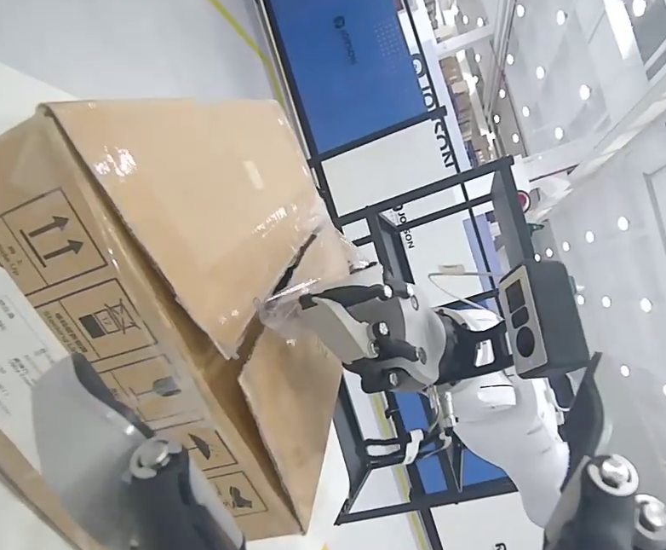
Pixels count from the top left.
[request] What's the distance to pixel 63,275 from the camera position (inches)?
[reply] 7.3 in.
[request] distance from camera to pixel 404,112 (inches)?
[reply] 125.0 in.
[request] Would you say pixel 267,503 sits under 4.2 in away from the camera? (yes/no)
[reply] No.
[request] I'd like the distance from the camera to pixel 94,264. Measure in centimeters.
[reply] 18.1 cm.
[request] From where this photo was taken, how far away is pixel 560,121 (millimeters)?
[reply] 5099 mm.
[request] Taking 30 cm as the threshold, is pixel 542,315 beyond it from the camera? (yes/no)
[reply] No.
